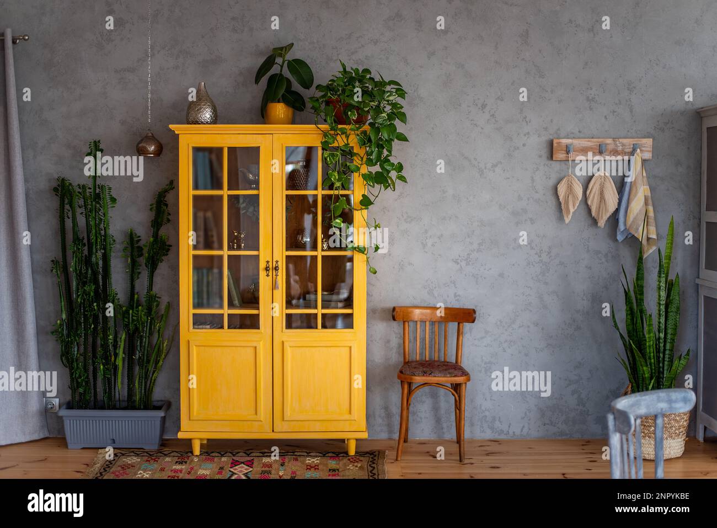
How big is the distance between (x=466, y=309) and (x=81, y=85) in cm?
268

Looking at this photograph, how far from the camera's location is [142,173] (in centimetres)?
385

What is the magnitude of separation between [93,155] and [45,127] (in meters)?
0.38

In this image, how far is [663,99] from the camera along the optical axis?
384 centimetres

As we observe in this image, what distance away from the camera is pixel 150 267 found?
3.75m

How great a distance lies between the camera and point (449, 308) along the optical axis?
12.4 ft

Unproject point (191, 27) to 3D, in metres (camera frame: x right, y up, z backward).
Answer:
(-1.00, 1.42, -3.79)

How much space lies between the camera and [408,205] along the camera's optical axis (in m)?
3.85

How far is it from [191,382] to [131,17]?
220cm

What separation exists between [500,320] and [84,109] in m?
2.85

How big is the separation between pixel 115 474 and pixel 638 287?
10.0ft

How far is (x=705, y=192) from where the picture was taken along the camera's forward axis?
379 cm

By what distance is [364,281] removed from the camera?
351cm

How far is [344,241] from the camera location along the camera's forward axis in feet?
11.5

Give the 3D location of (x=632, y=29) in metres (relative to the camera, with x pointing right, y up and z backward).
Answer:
(1.66, 1.42, -3.82)

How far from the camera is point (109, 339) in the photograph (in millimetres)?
3727

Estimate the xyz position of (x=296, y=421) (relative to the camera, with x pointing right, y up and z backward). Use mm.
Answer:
(-347, -881, -3521)
